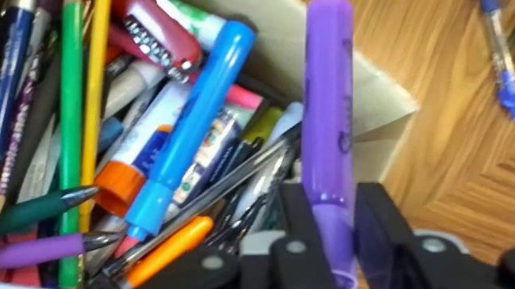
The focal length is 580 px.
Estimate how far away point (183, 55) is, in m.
0.29
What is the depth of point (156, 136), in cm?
30.1
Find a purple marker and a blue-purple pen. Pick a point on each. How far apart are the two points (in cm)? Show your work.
Purple marker: pixel (328, 101), depth ≈ 18.5 cm
Blue-purple pen: pixel (489, 12), depth ≈ 44.1 cm
Gap in the image plane ≈ 19.1 cm
Depth gap = 44.1 - 18.5 = 25.6 cm
Straight-line distance = √(gap in the image plane² + depth gap²) = √(19.1² + 25.6²) = 31.9 cm
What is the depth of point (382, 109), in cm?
30.1
